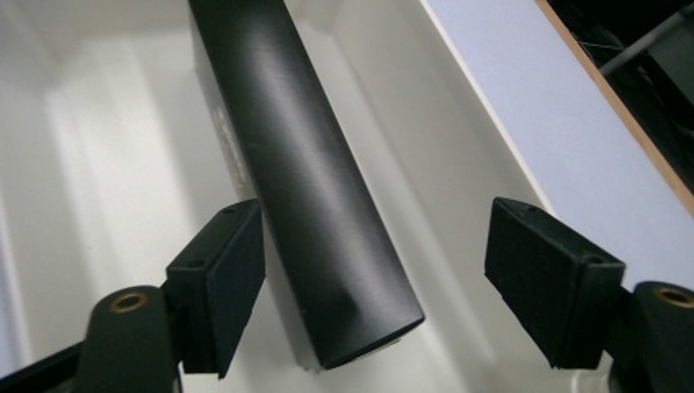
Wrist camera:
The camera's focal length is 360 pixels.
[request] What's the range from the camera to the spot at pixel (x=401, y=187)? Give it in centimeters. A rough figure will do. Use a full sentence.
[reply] The spot at pixel (x=401, y=187) sits 23 cm from the camera.
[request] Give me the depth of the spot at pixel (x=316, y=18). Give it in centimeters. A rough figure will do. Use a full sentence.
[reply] Looking through the camera, the spot at pixel (x=316, y=18) is about 26 cm away.
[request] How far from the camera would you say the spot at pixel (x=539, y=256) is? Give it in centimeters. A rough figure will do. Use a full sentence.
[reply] In this image, the depth of the spot at pixel (x=539, y=256) is roughly 8 cm.
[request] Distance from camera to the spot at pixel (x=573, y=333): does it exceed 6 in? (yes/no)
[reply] No
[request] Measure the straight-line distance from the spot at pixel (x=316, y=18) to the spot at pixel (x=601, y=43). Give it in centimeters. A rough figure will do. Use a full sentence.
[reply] From the spot at pixel (x=316, y=18) to the spot at pixel (x=601, y=43) it is 186 cm.
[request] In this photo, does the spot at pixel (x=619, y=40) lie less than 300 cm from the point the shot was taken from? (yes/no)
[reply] Yes
